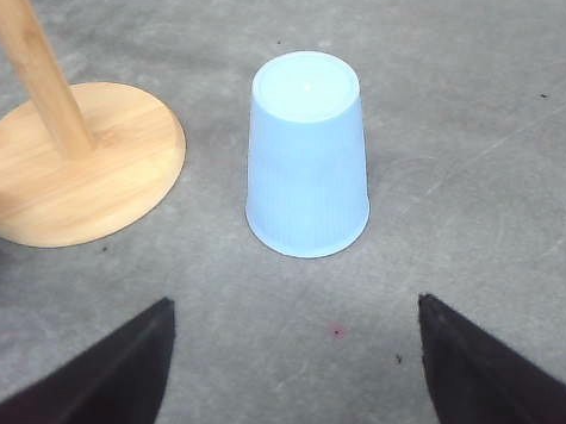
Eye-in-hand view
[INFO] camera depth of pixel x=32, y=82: 33 cm
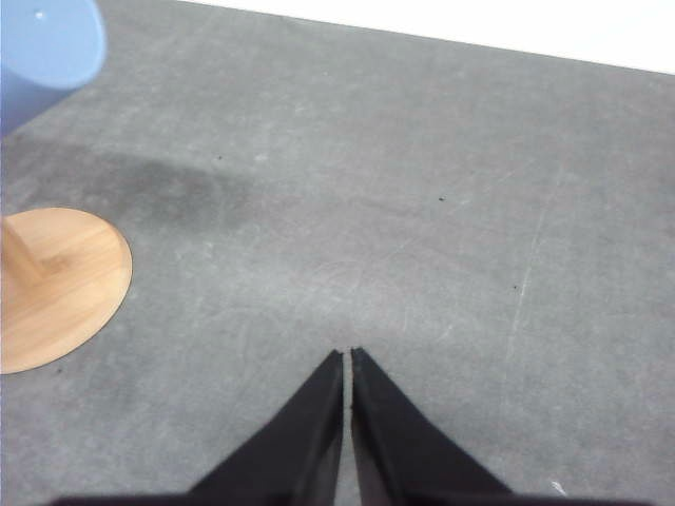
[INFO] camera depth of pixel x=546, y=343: 38 cm
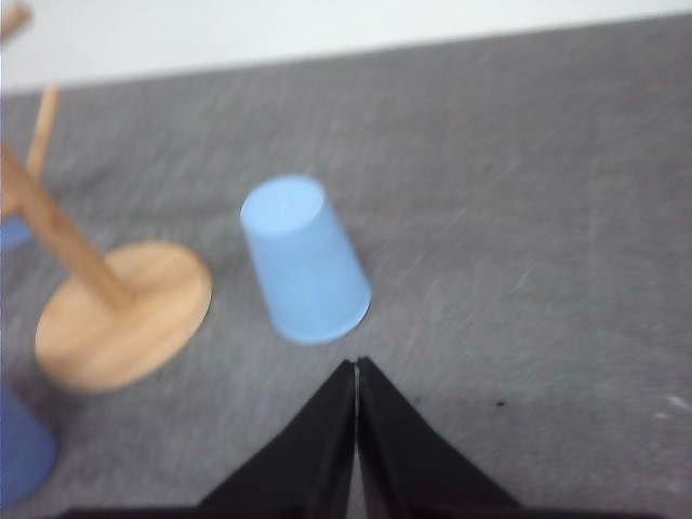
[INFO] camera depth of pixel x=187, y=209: 51 cm
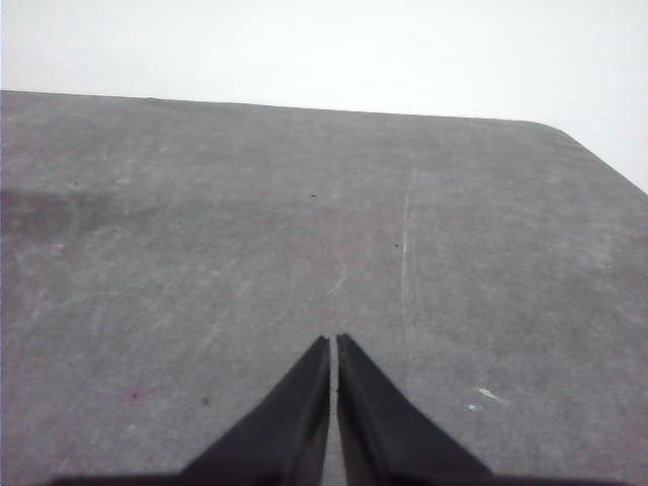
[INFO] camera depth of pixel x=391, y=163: 54 cm
